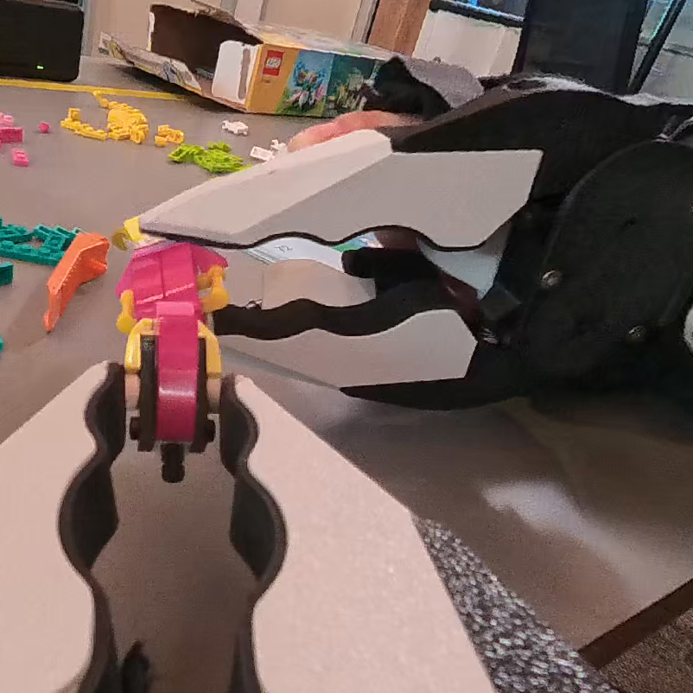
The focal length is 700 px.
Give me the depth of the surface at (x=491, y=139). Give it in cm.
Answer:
around 19.5 centimeters
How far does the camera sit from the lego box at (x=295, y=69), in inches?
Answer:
around 28.4 inches
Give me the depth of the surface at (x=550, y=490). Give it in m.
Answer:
around 0.251 meters
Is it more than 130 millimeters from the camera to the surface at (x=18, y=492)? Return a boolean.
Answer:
false
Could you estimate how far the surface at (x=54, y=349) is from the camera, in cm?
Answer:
around 22.9 centimeters
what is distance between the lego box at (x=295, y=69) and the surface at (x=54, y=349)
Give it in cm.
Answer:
around 56.0 centimeters
